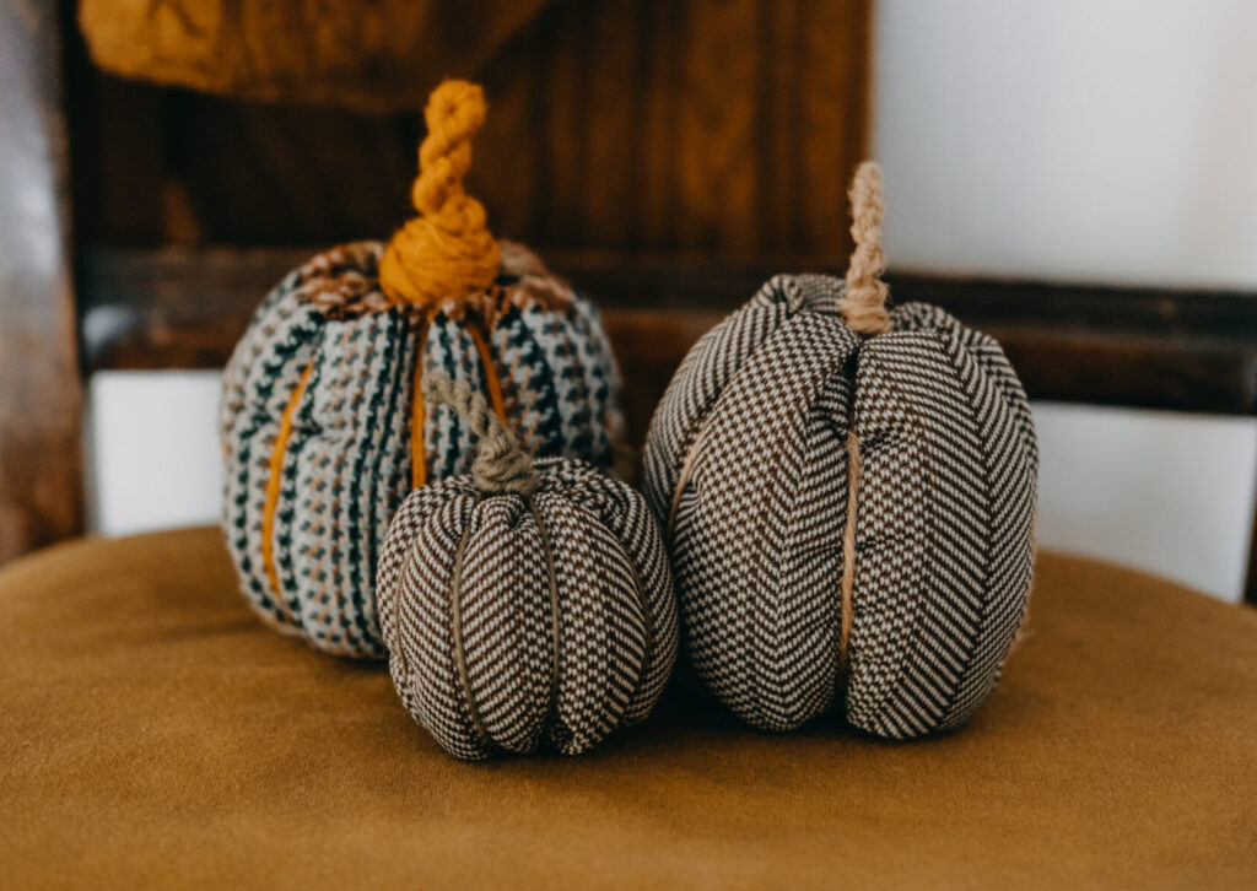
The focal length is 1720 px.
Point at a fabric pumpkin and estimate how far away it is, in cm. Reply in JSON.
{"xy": [840, 481], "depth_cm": 55.6}
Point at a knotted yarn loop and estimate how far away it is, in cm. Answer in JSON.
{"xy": [442, 211], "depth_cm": 61.9}
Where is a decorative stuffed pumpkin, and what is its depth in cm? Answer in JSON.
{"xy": [366, 387], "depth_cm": 60.5}
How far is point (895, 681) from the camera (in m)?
0.560
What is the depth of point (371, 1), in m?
0.760
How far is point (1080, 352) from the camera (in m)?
0.800
